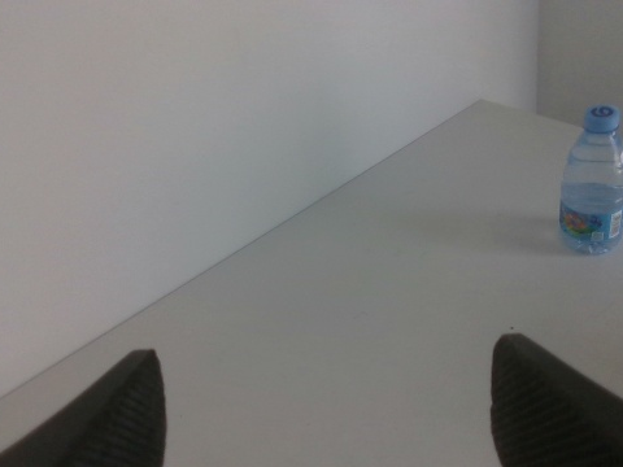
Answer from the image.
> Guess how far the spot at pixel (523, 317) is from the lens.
23.3 inches
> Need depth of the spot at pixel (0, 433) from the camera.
25.1 inches
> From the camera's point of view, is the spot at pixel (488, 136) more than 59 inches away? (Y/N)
N
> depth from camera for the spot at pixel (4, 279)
24.2 inches
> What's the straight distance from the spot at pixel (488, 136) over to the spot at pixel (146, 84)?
19.6 inches
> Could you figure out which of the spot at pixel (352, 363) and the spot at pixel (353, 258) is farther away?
the spot at pixel (353, 258)
